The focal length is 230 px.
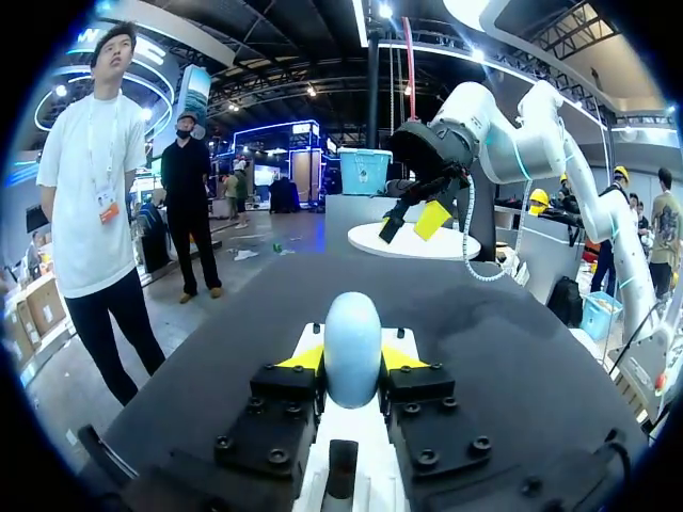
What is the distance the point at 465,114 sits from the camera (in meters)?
0.26

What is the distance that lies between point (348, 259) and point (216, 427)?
0.53 m

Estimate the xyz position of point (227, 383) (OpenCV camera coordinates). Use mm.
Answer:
(-142, 140, 201)

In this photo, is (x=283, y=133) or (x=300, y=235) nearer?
(x=300, y=235)

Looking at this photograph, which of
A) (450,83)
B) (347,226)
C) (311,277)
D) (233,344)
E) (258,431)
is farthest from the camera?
(450,83)

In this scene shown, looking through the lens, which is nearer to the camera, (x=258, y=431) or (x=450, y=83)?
(x=258, y=431)

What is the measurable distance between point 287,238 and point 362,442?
3.53 metres

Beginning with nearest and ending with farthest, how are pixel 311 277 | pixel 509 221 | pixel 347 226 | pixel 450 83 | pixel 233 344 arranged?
pixel 233 344, pixel 311 277, pixel 347 226, pixel 509 221, pixel 450 83

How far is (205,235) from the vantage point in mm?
1648

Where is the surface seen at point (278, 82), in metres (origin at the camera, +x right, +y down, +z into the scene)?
(-1.899, -4.596, 4.195)

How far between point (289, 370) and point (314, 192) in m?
6.09

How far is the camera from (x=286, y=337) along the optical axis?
0.30 metres

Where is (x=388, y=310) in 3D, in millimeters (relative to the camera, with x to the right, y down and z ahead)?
(64, 86, 379)

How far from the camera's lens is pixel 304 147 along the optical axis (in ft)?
18.43

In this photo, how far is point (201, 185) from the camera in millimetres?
1487

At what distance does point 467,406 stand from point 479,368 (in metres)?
0.07

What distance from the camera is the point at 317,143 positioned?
5.61 metres

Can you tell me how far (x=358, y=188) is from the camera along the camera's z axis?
1446 millimetres

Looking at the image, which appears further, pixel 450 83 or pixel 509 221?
pixel 450 83

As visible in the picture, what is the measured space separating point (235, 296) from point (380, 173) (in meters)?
1.25

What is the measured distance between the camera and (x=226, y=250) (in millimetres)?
2955

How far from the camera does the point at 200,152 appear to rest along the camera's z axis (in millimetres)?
1377

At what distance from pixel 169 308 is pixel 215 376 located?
197.3 cm
